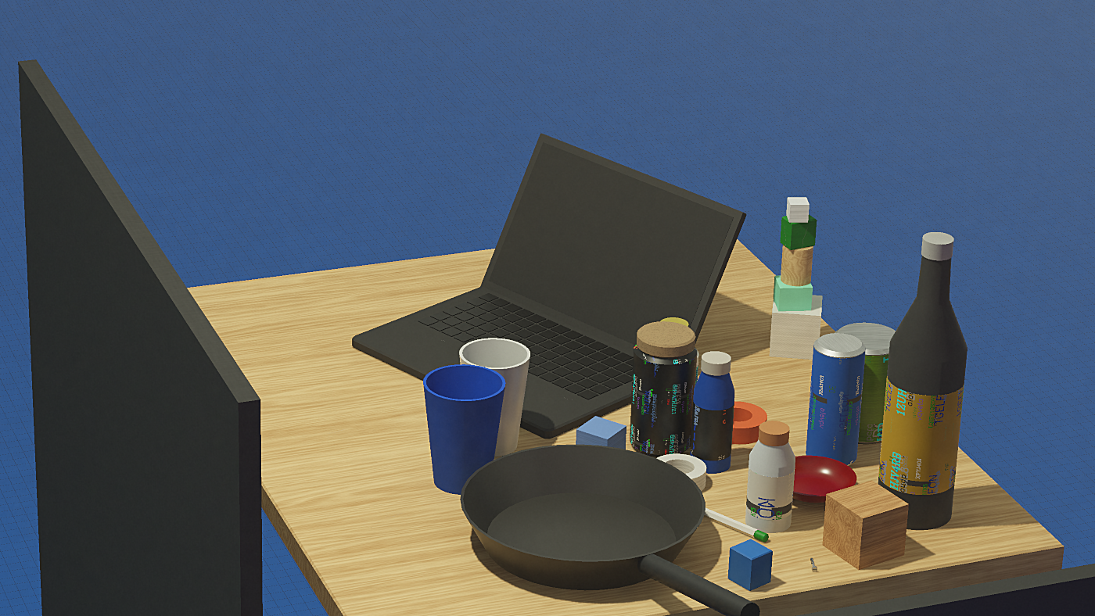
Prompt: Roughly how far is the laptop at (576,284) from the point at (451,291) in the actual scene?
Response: The distance is about 17 cm.

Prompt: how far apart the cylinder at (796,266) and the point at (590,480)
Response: About 42 cm apart.

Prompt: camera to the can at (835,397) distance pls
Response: The can at (835,397) sits about 321 cm away.

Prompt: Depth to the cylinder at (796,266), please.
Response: Maybe 346 cm.

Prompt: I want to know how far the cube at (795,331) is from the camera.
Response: 348 cm or so.

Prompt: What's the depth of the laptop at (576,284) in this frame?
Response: Roughly 353 cm from the viewpoint.

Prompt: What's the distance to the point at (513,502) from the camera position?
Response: I'd estimate 315 cm.

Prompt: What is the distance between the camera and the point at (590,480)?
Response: About 318 cm from the camera.

